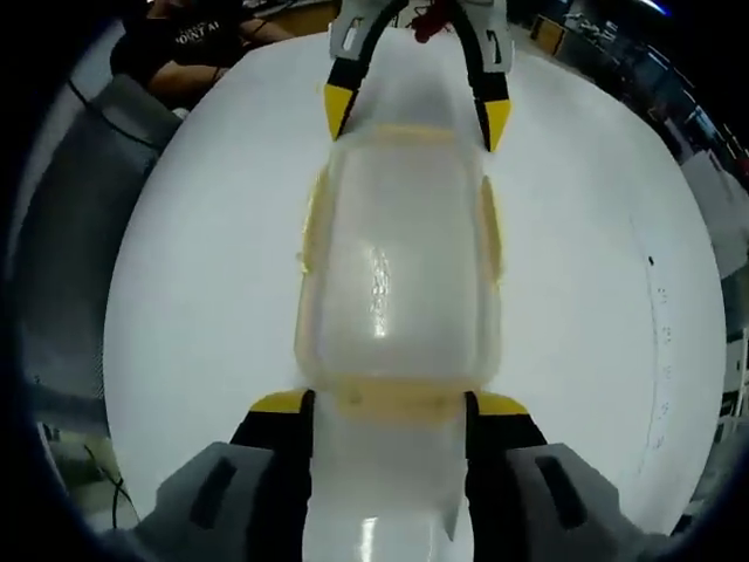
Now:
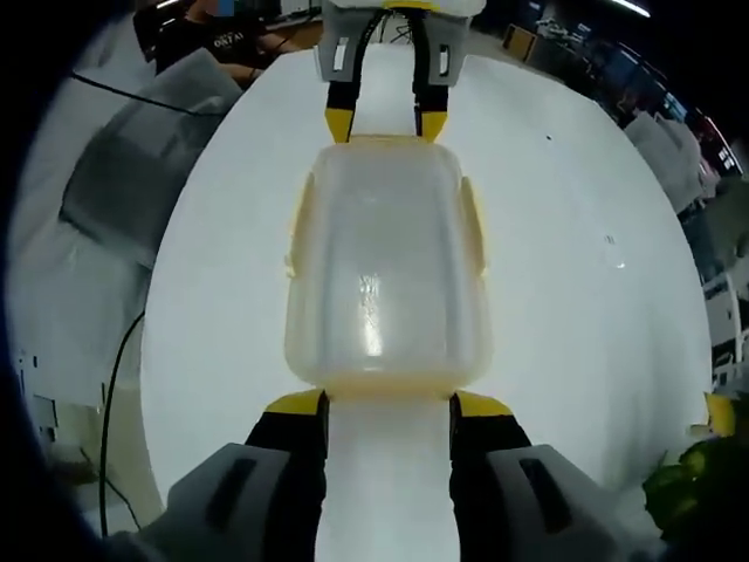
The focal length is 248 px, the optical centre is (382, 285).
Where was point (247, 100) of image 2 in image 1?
[172, 148]
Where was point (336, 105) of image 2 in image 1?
moved
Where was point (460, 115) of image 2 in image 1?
[540, 225]
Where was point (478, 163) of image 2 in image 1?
[547, 399]
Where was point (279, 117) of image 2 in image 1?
[186, 216]
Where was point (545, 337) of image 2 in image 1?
out of view
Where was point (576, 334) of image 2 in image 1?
out of view
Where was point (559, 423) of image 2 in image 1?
out of view
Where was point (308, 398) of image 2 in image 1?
on the gripper
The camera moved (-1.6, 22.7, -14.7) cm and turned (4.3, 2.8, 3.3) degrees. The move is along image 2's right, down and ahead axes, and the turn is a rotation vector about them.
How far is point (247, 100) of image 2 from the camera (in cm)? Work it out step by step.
Match in image 1: (172, 148)
Lens distortion: too large to triangulate
Estimated depth ≈ 33.8 cm
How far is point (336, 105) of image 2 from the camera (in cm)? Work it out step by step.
Match in image 1: it moved, so can't triangulate
Estimated depth ≈ 14.1 cm
